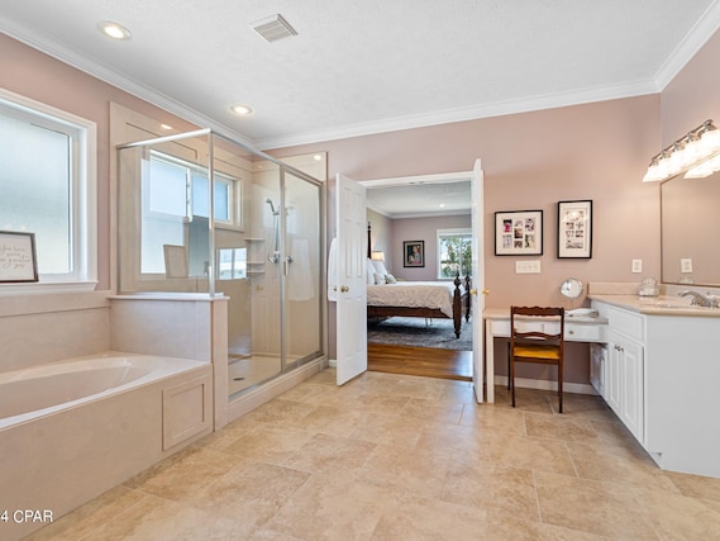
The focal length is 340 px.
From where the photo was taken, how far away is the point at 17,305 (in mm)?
2300

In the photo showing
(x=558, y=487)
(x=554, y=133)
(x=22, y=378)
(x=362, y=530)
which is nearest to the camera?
(x=362, y=530)

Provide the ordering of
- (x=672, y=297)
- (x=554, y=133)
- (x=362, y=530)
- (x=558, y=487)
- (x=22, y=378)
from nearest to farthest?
(x=362, y=530)
(x=558, y=487)
(x=22, y=378)
(x=672, y=297)
(x=554, y=133)

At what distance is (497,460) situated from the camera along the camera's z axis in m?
2.05

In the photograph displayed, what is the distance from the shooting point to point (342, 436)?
7.82 ft

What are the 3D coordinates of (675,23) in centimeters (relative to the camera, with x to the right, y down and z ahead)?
(208, -163, 222)

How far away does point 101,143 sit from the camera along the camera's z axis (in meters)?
2.79

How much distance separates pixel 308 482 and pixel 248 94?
3163 mm

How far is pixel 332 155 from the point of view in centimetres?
409

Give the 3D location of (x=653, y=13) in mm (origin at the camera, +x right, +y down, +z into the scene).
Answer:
(1851, -1619, 2129)

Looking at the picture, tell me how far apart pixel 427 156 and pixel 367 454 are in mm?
2904

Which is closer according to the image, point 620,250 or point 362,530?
point 362,530

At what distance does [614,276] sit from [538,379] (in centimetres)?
116

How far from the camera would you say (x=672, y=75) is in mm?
2655

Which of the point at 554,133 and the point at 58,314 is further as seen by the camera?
the point at 554,133

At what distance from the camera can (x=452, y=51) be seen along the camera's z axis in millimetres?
2529

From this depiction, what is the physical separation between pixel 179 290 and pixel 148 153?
1.19 m

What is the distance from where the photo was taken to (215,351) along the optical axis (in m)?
2.54

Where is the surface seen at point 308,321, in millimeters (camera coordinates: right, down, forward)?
(-606, 594, 4061)

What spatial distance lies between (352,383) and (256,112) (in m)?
2.95

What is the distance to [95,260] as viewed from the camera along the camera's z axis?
9.04 feet

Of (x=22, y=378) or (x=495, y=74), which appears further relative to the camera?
(x=495, y=74)

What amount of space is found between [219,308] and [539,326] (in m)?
2.62
